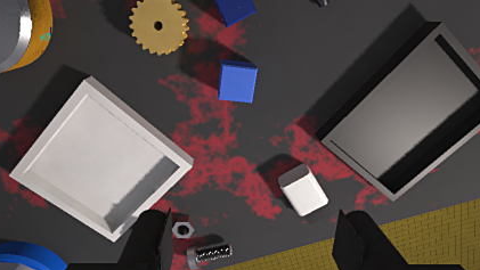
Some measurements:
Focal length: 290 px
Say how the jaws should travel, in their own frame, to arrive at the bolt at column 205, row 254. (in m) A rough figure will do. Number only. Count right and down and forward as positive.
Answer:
(-0.03, +0.13, +0.13)
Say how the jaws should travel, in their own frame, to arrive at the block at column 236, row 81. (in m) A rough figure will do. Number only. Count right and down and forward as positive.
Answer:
(+0.00, -0.04, +0.11)
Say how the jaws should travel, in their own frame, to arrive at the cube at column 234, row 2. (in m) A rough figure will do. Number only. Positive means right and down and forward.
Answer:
(-0.01, -0.10, +0.11)
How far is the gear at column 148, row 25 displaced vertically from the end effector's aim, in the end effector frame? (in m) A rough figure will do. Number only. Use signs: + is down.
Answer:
-0.08
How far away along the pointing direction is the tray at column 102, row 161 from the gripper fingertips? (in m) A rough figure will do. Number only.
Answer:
0.14
